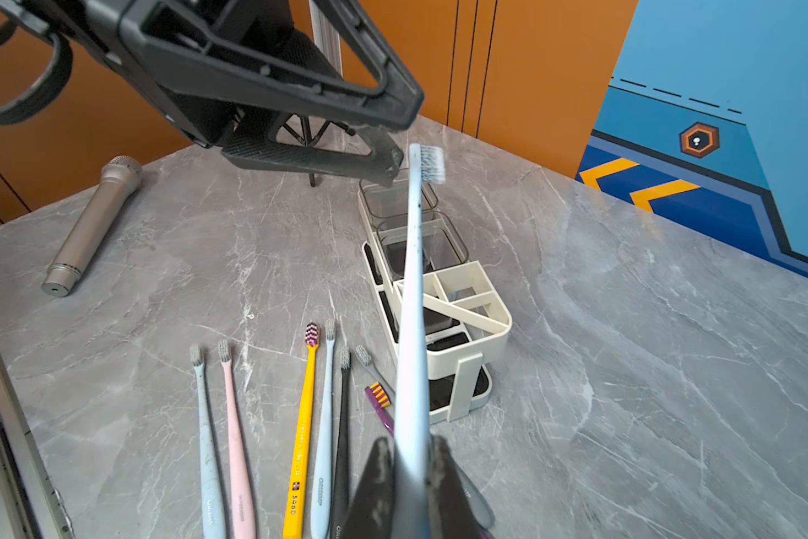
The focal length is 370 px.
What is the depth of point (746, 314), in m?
0.44
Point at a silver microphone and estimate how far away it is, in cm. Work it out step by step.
Position in the image: (121, 174)
Edge pixels: (55, 296), (131, 157)
Apparent size = √((131 - 55)² + (296 - 157)²) = 158 px
True size ≈ 22.1 cm
Depth = focal length · true size / apparent size = 370 · 22.1 / 158 = 51.8 cm
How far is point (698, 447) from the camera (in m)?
0.34
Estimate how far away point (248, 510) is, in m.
0.29
